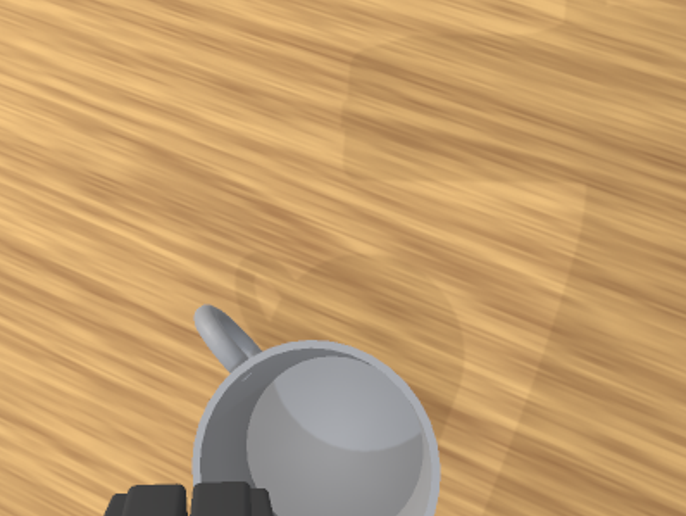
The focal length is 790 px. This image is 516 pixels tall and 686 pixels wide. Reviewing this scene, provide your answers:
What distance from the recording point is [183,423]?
0.398 m

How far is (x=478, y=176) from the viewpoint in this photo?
40.7cm

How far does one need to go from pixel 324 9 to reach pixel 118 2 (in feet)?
0.390

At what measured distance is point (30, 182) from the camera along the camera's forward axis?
42.3cm

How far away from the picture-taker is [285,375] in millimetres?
394

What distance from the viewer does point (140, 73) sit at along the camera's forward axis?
42.9 cm

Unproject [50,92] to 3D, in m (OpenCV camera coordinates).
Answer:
(-0.164, -0.093, 0.431)

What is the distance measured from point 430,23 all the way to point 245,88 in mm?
104

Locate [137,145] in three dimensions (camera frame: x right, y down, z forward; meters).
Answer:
(-0.112, -0.061, 0.422)

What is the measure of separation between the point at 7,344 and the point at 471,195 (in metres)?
0.254

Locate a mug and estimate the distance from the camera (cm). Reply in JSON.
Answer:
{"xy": [321, 454], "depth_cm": 38.8}

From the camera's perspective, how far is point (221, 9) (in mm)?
431

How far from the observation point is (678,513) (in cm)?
37.8

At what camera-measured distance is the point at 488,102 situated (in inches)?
16.26
